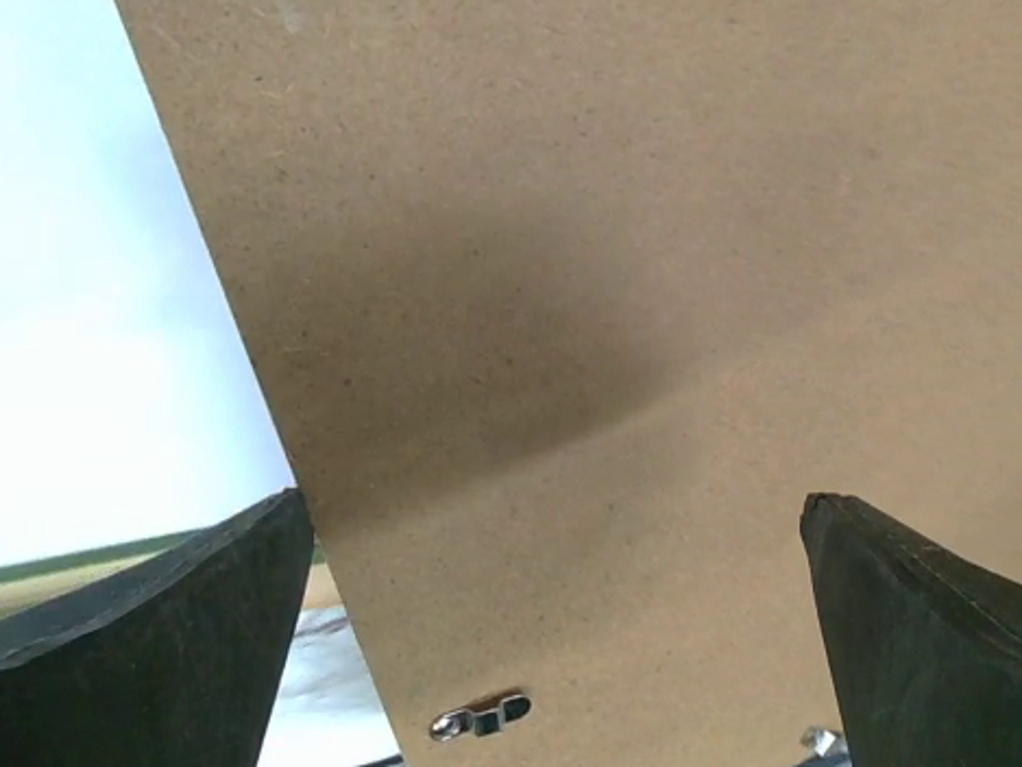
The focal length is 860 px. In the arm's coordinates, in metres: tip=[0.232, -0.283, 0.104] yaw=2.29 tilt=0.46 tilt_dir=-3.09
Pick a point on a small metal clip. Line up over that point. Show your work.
Small metal clip: at (491, 715)
Spot straight below the gripper: (538, 450)
Offset right in the picture ≈ -0.015 m
Offset up in the picture ≈ -0.065 m
Picture right, in the arm's axes = (cos(yaw), sin(yaw)) = (cos(2.29), sin(2.29)) = (-0.659, 0.752)
Picture up, in the arm's axes = (-sin(yaw), cos(yaw)) = (-0.752, -0.659)
Move = offset right · picture right + offset up · picture up = -0.015 · (-0.659, 0.752) + (-0.065) · (-0.752, -0.659) = (0.059, 0.032) m
New position = tip + move = (0.232, -0.283) + (0.059, 0.032) = (0.291, -0.251) m
Distance to move = √(0.059² + 0.032²) = 0.067 m
Lined up already (within 0.02 m)? 0.067 ≥ 0.02, so no
